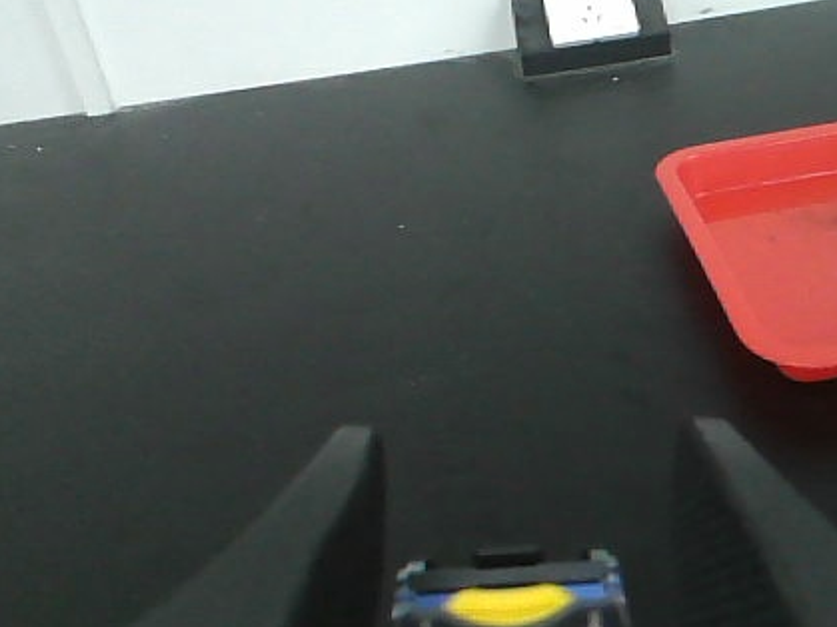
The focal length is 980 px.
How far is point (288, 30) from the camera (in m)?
1.008
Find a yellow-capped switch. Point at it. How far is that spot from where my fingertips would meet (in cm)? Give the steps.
Where the fingertips would meet: pixel (537, 489), depth ≈ 12.0 cm
Yellow-capped switch: pixel (504, 608), depth ≈ 11.3 cm
Forward = object depth - fingertip depth = 11.3 - 12.0 = -0.7 cm
Right of the fingertips ≈ -0.4 cm
Down from the fingertips ≈ 1.2 cm
Distance = √(forward² + right² + down²) = √((-0.7)² + (-0.4)² + 1.2²) = 1.4 cm
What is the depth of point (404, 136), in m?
0.874
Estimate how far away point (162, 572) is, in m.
0.469
